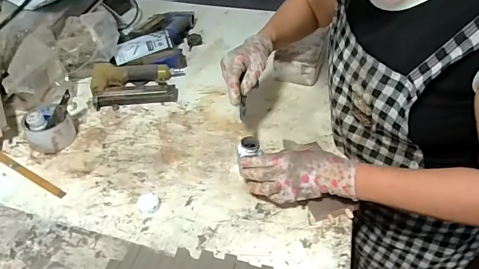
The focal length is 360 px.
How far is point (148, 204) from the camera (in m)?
0.581
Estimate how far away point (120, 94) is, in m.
0.788
